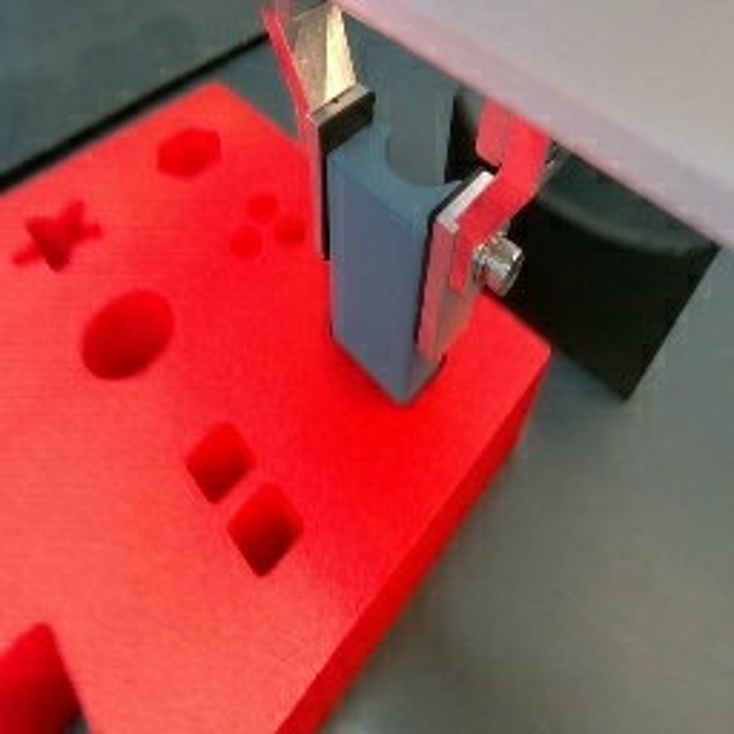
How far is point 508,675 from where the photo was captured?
0.159 metres

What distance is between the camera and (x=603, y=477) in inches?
7.66

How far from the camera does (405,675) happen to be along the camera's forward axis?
15.9cm

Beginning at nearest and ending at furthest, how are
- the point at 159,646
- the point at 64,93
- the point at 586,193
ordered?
the point at 159,646 < the point at 586,193 < the point at 64,93

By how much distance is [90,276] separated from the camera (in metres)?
0.188

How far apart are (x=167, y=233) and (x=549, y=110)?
17.5 centimetres

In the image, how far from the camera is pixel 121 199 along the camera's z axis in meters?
0.212

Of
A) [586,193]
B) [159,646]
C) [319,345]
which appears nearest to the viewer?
[159,646]

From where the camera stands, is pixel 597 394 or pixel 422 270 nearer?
pixel 422 270

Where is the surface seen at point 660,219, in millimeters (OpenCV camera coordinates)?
(168, -63, 246)

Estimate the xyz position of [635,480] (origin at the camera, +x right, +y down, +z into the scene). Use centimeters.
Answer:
(12.1, 3.6, 19.4)

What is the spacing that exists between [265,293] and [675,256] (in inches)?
6.26

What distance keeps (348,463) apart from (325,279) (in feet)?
0.214

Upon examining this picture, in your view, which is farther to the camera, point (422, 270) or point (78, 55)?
point (78, 55)

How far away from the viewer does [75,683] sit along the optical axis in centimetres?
11.6

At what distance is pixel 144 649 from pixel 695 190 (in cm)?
14.1

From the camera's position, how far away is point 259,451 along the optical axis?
0.148 metres

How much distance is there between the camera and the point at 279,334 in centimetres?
17.2

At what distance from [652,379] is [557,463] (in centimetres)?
6.6

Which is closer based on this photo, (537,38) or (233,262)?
(537,38)

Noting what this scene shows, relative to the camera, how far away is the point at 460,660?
16.1cm

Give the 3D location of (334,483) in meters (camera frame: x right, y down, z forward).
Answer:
(-0.008, 0.027, 0.142)

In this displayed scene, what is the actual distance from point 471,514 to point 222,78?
1.079 feet
